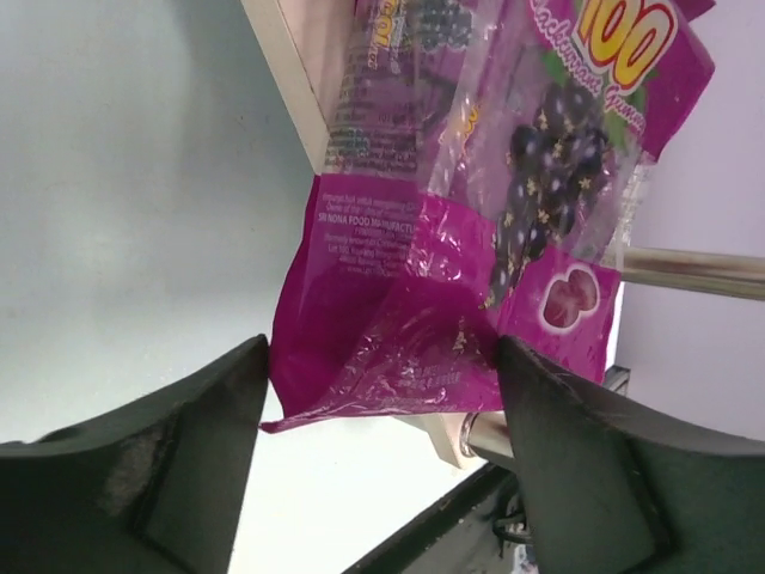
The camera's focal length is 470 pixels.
- can u tell if the purple bag at column 497, row 122 is left or right of gripper
(A) left
(B) right
- (B)
- 0.07 m forward along the gripper axis — would that still leave it short of the purple bag at column 497, row 122?
(A) Yes
(B) No
- (B)
